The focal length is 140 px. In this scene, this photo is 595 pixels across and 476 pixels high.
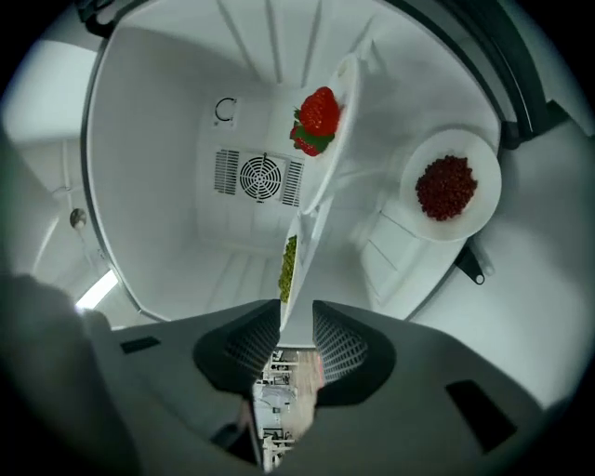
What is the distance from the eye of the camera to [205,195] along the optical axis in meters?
0.268

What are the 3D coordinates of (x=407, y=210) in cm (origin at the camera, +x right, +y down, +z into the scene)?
(17.5, -3.8, 18.5)

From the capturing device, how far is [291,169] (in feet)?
0.846

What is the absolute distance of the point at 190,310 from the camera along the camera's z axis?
6.80 inches

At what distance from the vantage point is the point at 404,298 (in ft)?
0.569

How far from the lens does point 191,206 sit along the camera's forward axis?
26.1 cm

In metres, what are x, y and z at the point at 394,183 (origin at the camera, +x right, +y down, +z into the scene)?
(0.187, -0.097, 0.226)

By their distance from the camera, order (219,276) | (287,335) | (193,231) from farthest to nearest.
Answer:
(193,231) → (219,276) → (287,335)

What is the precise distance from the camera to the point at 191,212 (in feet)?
0.871

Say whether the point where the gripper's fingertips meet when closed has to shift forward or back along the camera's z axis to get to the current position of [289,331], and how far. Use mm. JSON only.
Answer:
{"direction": "forward", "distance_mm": 84}

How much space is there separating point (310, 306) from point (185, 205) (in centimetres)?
31.3

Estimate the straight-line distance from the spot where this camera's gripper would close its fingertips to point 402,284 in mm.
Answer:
192

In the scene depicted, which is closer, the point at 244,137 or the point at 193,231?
the point at 244,137

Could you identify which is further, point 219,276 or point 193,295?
point 219,276

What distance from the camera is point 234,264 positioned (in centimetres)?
28.5

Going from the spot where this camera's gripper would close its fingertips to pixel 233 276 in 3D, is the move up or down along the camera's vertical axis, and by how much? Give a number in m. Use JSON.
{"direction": "down", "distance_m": 0.029}

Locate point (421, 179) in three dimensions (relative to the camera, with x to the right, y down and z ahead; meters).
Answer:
(0.185, -0.081, 0.159)

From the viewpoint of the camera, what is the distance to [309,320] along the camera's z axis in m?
0.211

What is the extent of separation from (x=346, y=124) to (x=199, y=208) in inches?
12.59

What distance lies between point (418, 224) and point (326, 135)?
17.8cm

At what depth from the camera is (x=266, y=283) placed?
0.869 ft

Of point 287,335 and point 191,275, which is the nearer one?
point 287,335

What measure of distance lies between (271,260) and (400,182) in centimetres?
31.1

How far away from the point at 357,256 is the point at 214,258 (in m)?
0.324

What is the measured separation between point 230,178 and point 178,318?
0.266m

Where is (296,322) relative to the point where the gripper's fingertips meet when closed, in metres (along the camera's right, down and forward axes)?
(0.007, 0.088, 0.099)

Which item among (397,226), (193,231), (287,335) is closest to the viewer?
(287,335)
